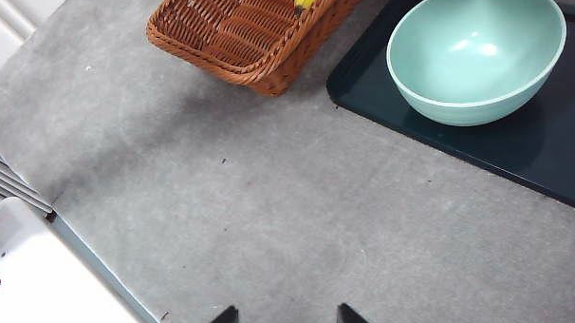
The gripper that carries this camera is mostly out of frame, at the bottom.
to point at the dark tray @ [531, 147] how must the gripper move in left right and up down
I need it in cm. Count right and up as positive. +18.3, +0.4
How far to the side of the end effector does the teal bowl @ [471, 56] lie? I need it in cm. Use signs: + is right. +15.9
Would the jaws have to travel up or down in the wrist-cam image to be aimed directly at the teal bowl? up
Along the approach vector, what's the offset from the TCP to the teal bowl? I need it in cm. 29.0
How far does the arm still need to advance before the fingertips are even with the dark tray? I need it in cm. 21.3
